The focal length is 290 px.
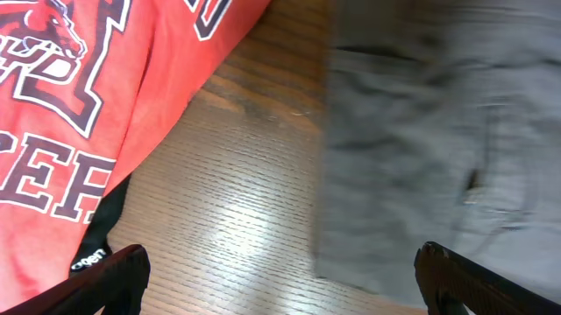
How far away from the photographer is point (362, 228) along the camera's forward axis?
0.214m

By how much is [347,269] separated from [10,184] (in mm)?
246

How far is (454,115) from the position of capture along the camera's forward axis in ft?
0.642

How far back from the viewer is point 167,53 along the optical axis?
187mm

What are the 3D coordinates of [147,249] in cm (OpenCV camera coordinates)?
(-10.7, 7.2, 22.3)

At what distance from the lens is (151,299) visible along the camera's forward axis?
232 millimetres

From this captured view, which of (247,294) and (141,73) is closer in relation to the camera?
(141,73)

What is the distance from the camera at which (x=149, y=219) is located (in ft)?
0.717

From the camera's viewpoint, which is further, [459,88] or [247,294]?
[247,294]

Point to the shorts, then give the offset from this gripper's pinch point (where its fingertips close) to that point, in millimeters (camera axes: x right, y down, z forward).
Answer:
(438, 131), offset (110, -52, 103)

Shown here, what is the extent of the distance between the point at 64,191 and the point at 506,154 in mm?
310

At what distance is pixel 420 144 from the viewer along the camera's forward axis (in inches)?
7.89

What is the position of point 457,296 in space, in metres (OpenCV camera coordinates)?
(0.046, 0.037, 0.075)

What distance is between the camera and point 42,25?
177 mm

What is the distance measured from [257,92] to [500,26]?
0.166 metres

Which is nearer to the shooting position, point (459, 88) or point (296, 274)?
point (459, 88)

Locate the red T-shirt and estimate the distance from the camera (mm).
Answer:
[80,105], 187 mm

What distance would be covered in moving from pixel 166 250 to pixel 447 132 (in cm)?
22.8

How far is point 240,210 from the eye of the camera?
214mm
